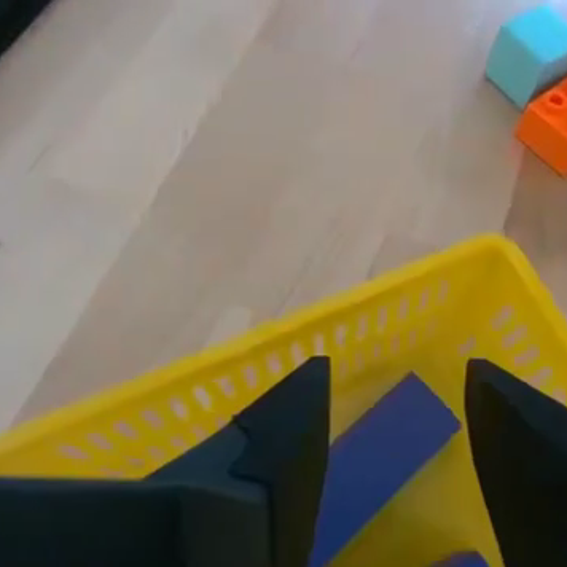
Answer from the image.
To have my jaws aim straight at the purple block at pixel (386, 437), which way in my camera view: up or down? down
How far in front of the end effector tip, along its axis, is the purple block at pixel (386, 437)? I need it in inches. Just the number. 1.5
